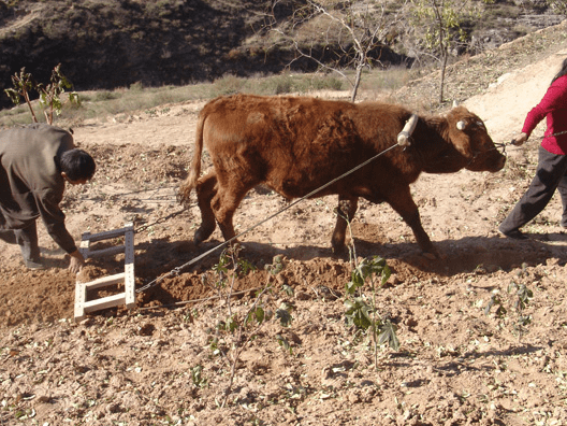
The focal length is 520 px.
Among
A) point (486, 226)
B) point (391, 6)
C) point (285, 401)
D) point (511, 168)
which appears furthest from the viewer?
point (391, 6)

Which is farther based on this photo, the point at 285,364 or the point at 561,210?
the point at 561,210

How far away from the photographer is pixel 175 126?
1102 cm

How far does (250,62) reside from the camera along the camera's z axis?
27.1 m

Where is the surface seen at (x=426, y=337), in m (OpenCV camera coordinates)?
(1.13, 0.98, 4.17)

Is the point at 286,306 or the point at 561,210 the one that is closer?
the point at 286,306

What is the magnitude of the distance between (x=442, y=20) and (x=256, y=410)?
1075cm

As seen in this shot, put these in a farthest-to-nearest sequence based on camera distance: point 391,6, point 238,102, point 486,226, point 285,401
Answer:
point 391,6
point 486,226
point 238,102
point 285,401

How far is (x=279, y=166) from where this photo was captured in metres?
4.80

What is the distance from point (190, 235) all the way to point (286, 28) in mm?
23540

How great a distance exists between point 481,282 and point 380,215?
175 centimetres

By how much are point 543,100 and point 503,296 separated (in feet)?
6.21

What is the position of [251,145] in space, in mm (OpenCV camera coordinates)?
(-292, -616, 4733)

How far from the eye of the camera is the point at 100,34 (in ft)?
83.8

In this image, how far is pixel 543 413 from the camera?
320cm

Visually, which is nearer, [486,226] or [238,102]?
[238,102]

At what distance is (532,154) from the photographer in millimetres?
7783

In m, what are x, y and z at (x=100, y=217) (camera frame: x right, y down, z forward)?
(-2.29, 0.06, 6.42)

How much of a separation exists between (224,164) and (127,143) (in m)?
5.17

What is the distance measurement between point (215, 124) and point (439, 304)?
260 cm

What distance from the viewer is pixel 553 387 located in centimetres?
342

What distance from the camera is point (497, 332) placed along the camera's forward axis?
4118 millimetres

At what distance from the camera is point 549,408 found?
3.24 m
